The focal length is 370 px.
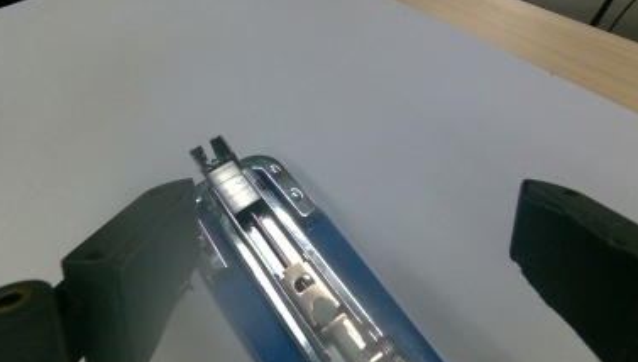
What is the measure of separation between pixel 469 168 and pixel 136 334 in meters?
0.16

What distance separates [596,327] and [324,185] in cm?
12.6

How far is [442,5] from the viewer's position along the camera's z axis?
12.20 inches

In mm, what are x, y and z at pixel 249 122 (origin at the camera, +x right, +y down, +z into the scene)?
(-41, -34, 215)

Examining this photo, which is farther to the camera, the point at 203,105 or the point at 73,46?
the point at 73,46

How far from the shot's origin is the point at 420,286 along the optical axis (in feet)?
0.49

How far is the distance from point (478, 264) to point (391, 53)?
0.496 ft

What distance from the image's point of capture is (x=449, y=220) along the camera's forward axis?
16.5cm

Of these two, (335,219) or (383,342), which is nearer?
(383,342)

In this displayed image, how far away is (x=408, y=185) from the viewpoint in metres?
0.18

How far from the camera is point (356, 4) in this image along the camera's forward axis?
0.28 meters

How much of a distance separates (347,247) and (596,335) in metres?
0.09

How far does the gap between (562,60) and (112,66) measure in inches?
12.70

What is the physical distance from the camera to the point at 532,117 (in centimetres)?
19.7

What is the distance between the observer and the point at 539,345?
0.432ft

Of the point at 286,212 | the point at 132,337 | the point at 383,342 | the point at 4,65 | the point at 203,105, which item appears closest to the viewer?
the point at 132,337

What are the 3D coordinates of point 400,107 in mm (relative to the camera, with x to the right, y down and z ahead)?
(47, -43, 211)

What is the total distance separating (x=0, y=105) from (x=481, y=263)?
1.023ft

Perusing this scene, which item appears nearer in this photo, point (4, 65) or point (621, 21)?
point (4, 65)

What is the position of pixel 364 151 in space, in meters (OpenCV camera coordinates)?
(0.024, -0.016, 0.194)

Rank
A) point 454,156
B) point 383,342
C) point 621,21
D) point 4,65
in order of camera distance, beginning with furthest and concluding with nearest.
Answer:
point 621,21, point 4,65, point 454,156, point 383,342

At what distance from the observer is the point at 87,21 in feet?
1.02

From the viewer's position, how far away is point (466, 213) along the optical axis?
166 millimetres
